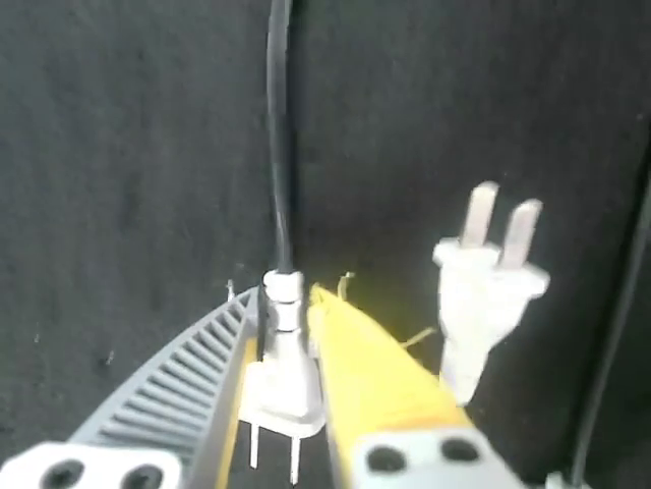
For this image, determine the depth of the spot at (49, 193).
12.8 cm
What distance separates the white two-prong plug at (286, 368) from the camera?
12.2 cm
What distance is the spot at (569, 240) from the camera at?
11.4 cm
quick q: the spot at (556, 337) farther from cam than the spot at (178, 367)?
yes
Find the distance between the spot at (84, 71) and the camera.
12.0 cm
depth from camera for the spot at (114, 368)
13.8 cm
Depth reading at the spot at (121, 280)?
13.2 cm
